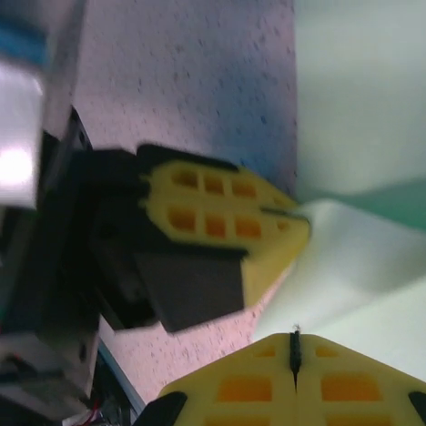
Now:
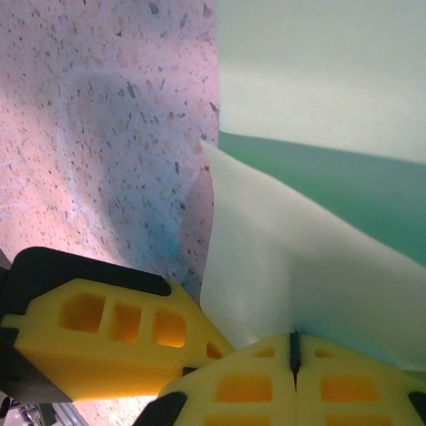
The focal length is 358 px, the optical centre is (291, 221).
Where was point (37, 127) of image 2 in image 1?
hidden
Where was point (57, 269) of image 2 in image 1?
moved
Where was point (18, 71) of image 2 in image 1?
hidden
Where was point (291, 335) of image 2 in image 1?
on the gripper
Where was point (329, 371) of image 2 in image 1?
on the gripper
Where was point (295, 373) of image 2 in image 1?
on the gripper
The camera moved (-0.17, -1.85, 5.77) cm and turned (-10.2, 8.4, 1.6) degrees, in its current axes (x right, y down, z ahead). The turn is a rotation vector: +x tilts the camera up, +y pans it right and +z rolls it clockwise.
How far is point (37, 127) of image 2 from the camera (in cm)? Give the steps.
Match in image 1: hidden, so can't triangulate
Depth ≈ 16.7 cm
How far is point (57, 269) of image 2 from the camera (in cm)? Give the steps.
Match in image 1: it moved, so can't triangulate
Depth ≈ 9.1 cm
